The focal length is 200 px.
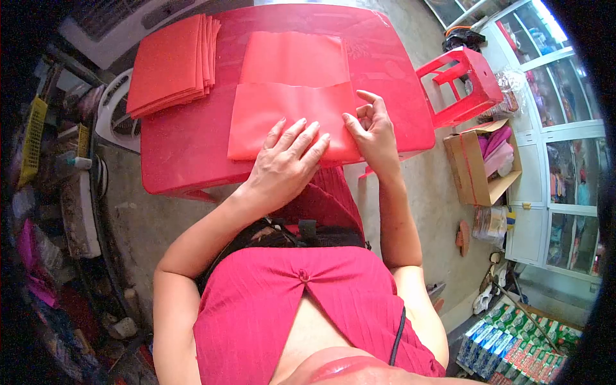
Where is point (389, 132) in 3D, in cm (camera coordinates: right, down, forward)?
(11.9, -9.9, 26.7)

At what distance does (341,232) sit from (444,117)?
0.861 meters

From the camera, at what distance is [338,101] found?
316 millimetres

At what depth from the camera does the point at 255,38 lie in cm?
30.7

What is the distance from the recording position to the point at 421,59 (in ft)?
3.048

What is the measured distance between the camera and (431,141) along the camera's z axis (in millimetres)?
371

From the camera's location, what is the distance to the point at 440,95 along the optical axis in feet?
3.360

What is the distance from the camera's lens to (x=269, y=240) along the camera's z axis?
30.9 centimetres

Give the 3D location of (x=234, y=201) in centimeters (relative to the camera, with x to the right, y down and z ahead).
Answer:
(-10.6, 0.4, 26.5)

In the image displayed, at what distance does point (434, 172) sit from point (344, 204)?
0.794 m

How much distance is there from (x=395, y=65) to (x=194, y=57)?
43.5 centimetres

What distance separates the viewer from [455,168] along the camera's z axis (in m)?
0.917

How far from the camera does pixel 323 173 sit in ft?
1.545

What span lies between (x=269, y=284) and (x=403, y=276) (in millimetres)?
244

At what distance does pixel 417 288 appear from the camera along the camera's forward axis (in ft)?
0.919

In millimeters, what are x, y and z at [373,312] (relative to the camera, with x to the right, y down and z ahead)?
(68, 123, 179)

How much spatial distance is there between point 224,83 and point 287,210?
0.930 feet
